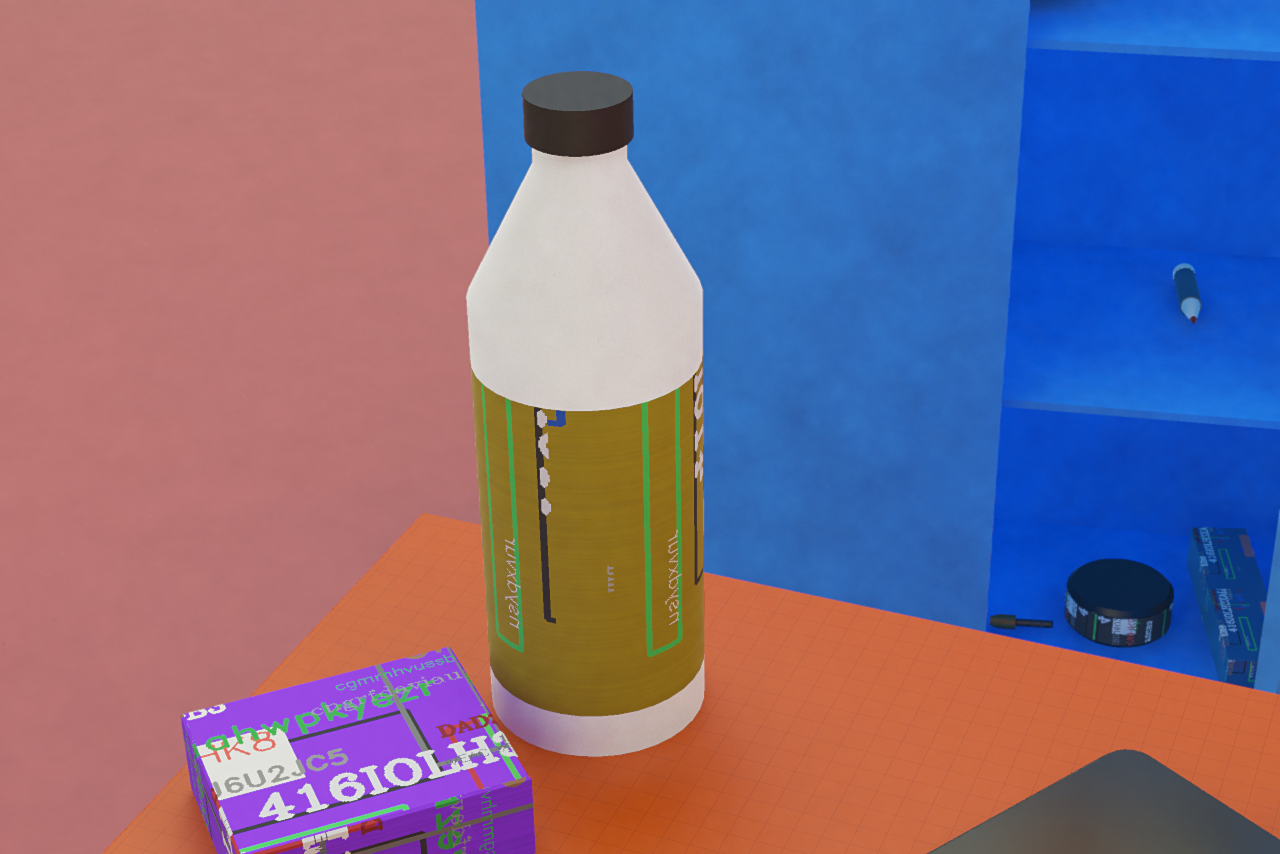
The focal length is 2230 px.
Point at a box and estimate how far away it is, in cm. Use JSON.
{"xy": [362, 767], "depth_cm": 62.4}
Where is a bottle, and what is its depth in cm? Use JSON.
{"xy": [589, 439], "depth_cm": 61.7}
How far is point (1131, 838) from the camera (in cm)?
62.2
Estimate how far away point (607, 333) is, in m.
0.603
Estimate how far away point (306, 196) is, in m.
2.601
